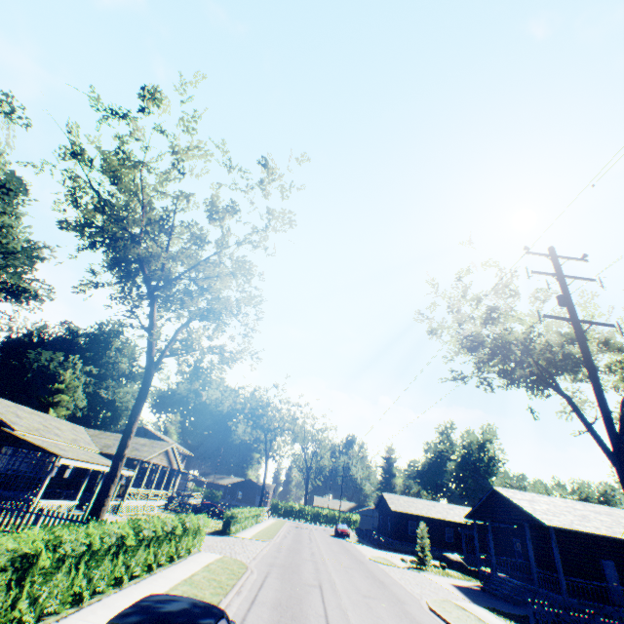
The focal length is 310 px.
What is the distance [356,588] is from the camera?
16203 mm

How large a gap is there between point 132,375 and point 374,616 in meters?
68.2

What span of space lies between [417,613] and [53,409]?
5375 cm

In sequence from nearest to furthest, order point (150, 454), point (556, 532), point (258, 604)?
point (258, 604)
point (556, 532)
point (150, 454)

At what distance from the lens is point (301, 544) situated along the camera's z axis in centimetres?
2967

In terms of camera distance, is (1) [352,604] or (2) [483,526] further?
(2) [483,526]

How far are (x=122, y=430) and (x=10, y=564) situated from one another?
180ft

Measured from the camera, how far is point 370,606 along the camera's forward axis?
44.0 ft

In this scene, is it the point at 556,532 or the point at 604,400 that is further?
the point at 556,532

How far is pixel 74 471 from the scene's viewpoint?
2803 cm

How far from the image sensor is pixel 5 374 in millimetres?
50062

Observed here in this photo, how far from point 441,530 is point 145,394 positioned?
4468 cm

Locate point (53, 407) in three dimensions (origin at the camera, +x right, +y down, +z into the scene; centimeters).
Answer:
(-3902, 1433, 4703)

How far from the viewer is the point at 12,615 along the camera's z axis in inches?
245

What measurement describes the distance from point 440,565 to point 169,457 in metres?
31.1

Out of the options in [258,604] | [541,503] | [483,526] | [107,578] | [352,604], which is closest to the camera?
[107,578]

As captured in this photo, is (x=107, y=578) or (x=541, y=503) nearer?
(x=107, y=578)

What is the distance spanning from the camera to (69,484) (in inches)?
1089

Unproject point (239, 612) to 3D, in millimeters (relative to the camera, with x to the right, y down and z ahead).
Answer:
(-2363, 9784, 10148)

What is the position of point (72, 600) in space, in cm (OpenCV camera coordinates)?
(-628, 756, 819)

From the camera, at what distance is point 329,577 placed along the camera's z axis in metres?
17.5

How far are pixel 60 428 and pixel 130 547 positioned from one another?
2435 cm

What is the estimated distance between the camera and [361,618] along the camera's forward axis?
11.7 metres
